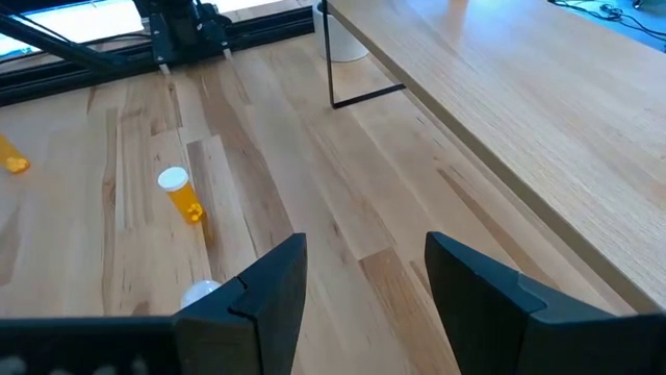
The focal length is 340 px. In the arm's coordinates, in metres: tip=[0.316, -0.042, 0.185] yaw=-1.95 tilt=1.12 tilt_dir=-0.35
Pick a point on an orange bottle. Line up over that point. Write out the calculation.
Orange bottle: at (174, 183)
Where the gripper would land: below the picture
Gap right in the picture ≈ -0.176 m
Gap up in the picture ≈ 0.156 m
Picture right, in the arm's axes = (cos(yaw), sin(yaw)) = (cos(-1.95), sin(-1.95)) = (-0.370, -0.929)
Picture up, in the arm's axes = (-sin(yaw), cos(yaw)) = (0.929, -0.370)
Move = gap right × picture right + gap up × picture up = -0.176 × (-0.370, -0.929) + 0.156 × (0.929, -0.370) = (0.210, 0.106) m
Goal = tip + move = (0.316, -0.042) + (0.210, 0.106) = (0.526, 0.064) m
Length of the move = √(0.210² + 0.106²) = 0.235 m
Lined up before moving (within 0.02 m)? 0.235 ≥ 0.02, so no
